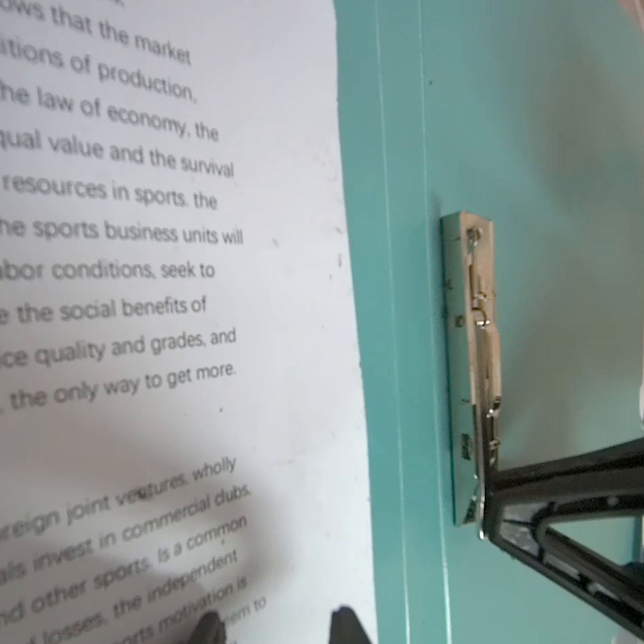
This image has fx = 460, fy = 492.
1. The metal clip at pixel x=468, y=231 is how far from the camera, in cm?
14.2 cm or so.
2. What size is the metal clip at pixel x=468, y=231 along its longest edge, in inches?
Roughly 3.6 in.
